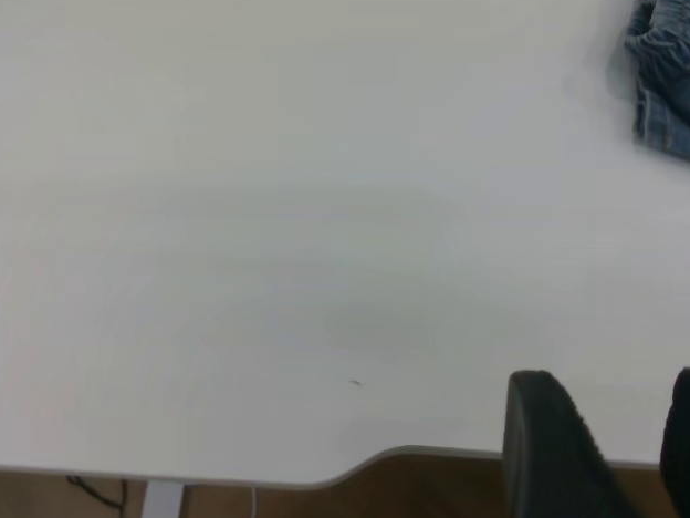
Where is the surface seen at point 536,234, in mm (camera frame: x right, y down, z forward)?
(118, -15, 415)

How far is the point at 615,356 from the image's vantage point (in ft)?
1.25

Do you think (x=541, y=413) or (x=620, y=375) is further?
(x=620, y=375)

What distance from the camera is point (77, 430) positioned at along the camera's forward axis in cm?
35.4

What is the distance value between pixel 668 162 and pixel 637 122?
36 millimetres

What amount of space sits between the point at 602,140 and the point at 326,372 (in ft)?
0.79

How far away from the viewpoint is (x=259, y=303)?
38.7 centimetres

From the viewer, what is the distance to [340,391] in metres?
0.36

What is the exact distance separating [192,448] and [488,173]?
24.2cm

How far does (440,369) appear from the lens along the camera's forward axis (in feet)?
1.23

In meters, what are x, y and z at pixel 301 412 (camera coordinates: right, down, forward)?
(-0.023, 0.081, 0.359)

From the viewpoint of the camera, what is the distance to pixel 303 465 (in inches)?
13.63

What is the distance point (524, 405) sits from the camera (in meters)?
0.11

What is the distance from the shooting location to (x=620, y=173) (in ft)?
1.41

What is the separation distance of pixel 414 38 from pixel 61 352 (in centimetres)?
30.7

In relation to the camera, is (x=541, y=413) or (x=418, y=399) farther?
(x=418, y=399)

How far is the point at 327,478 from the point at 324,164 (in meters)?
0.19

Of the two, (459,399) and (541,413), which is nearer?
(541,413)

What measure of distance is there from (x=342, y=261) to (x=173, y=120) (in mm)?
153

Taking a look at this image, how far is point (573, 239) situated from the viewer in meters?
0.41

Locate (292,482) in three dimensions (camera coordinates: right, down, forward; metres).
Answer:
(-0.026, 0.113, 0.343)
